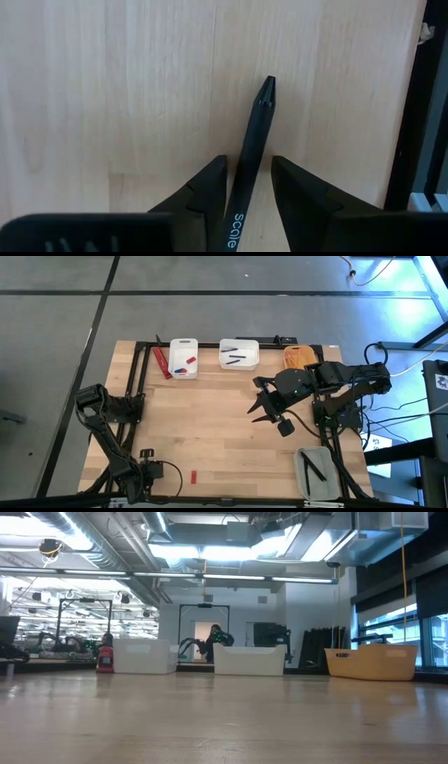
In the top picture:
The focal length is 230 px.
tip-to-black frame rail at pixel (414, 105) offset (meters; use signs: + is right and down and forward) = 0.08, -0.03, 0.01
